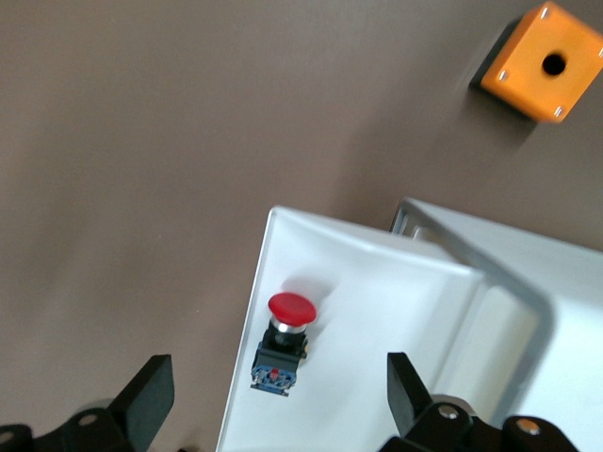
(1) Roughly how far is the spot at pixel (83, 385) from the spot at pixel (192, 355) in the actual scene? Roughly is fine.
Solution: 17 centimeters.
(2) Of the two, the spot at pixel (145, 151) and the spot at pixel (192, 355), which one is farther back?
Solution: The spot at pixel (192, 355).
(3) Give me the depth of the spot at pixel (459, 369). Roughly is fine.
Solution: 26 centimeters.
